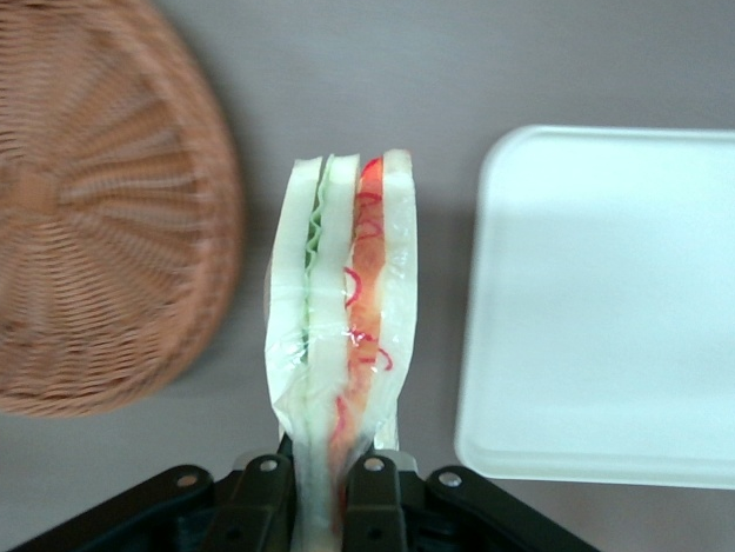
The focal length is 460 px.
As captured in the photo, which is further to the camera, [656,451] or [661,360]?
[656,451]

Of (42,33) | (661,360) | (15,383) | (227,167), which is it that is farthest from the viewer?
(661,360)

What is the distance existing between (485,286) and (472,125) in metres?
0.11

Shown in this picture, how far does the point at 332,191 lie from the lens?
173 millimetres

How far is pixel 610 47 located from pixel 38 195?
0.38 m

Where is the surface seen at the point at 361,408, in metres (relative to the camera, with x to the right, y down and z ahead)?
(-0.002, 0.039, 0.133)

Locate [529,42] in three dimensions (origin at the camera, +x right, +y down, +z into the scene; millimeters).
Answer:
(98, -141, 276)

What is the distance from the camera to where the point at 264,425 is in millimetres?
366

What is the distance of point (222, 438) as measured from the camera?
14.62 inches

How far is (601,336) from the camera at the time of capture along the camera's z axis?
33.1 cm

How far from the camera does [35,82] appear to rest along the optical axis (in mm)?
282

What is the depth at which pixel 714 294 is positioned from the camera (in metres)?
0.32

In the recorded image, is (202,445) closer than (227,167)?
No

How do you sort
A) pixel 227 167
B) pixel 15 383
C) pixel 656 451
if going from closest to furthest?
pixel 227 167 < pixel 15 383 < pixel 656 451

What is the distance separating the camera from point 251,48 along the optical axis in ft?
0.92

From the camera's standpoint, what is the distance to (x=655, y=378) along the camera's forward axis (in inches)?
13.34

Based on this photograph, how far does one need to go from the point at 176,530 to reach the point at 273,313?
0.06 metres

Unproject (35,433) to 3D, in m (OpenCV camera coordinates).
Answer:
(-0.277, 0.132, 0.378)

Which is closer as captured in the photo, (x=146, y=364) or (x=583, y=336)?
(x=146, y=364)

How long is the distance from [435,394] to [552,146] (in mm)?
196

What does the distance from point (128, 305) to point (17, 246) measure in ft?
0.28

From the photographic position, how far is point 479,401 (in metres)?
0.35

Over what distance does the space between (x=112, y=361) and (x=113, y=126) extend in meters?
0.16
